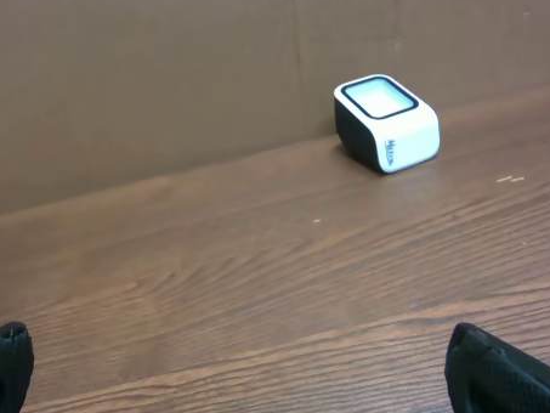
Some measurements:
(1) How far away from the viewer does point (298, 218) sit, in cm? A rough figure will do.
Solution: 44
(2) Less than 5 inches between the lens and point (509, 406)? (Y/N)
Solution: Y
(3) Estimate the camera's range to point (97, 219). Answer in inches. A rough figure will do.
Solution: 20
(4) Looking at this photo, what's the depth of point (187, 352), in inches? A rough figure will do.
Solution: 12
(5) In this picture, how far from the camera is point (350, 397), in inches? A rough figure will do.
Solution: 10
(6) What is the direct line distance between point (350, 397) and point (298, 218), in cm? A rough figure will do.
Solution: 22
